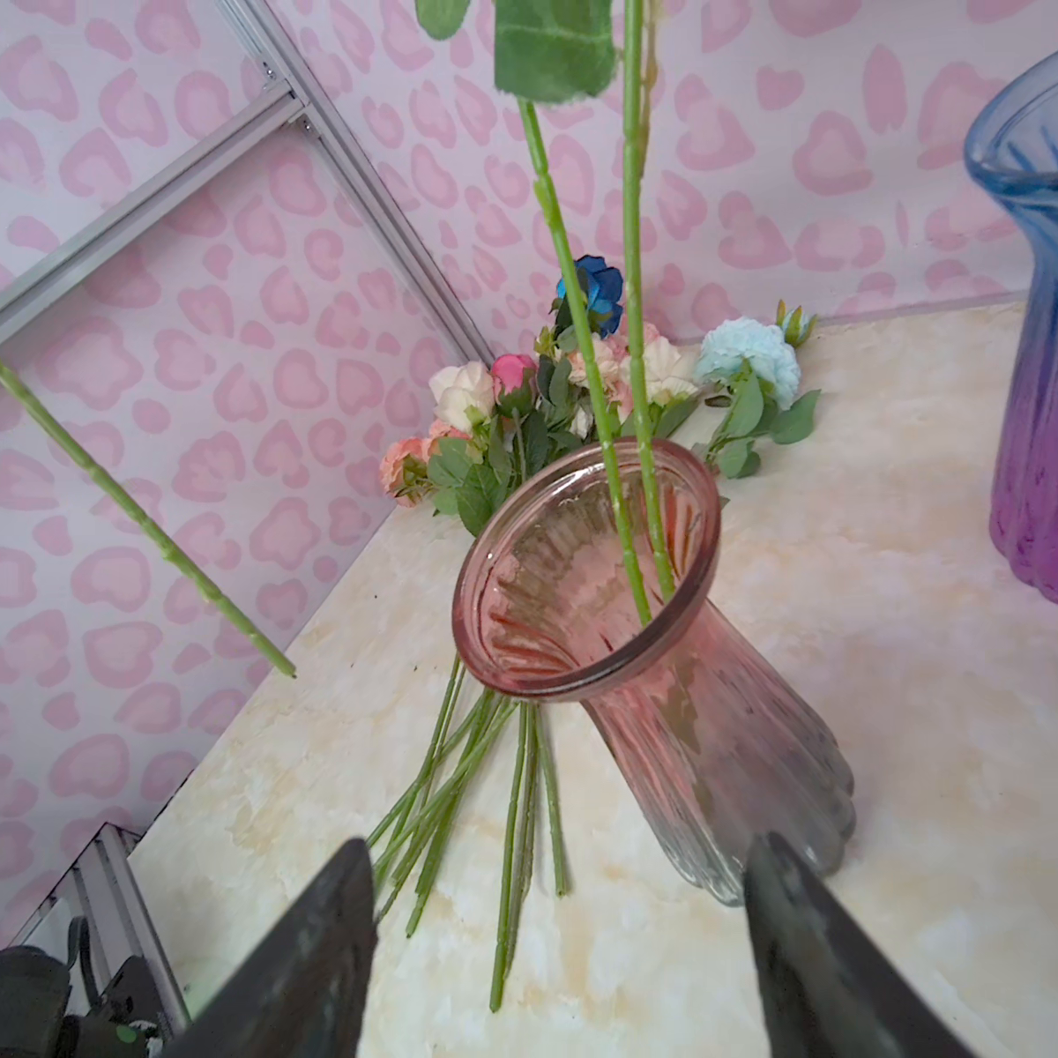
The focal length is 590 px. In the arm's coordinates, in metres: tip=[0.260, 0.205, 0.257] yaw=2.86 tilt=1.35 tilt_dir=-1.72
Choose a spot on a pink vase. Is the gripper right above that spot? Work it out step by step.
Pink vase: at (729, 758)
Going straight down, the gripper lands: below the picture
Error right in the picture ≈ 0.002 m
Error up in the picture ≈ 0.079 m
Picture right, in the arm's axes = (cos(yaw), sin(yaw)) = (cos(2.86), sin(2.86)) = (-0.961, 0.278)
Picture up, in the arm's axes = (-sin(yaw), cos(yaw)) = (-0.278, -0.961)
Move = error right * picture right + error up * picture up = 0.002 * (-0.961, 0.278) + 0.079 * (-0.278, -0.961) = (-0.024, -0.075) m
Goal = tip + move = (0.260, 0.205) + (-0.024, -0.075) = (0.236, 0.130) m
Length of the move = sqrt((-0.024)^2 + (-0.075)^2) = 0.079 m
Lined up (within 0.02 m)? 0.079 >= 0.02, so no
